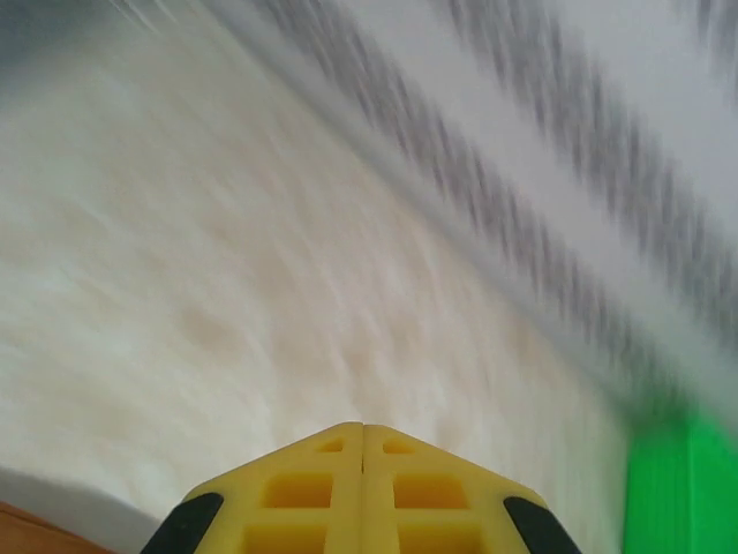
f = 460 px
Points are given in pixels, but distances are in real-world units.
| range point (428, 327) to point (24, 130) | 16 inches. |
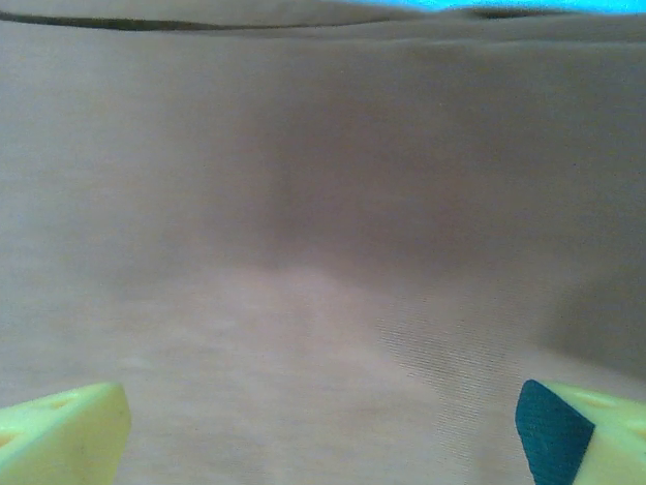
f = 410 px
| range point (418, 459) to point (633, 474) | 4 inches. |
